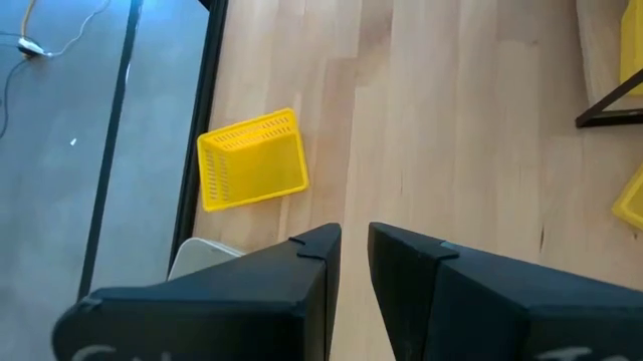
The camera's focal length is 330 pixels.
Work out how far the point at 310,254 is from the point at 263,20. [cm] 56.1 cm
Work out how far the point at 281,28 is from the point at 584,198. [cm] 48.3 cm
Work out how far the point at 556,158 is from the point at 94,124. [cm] 191.4 cm
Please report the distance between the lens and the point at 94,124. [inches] 63.9 in
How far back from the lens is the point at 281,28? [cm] 53.0 cm
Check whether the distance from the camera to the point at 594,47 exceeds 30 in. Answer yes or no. No
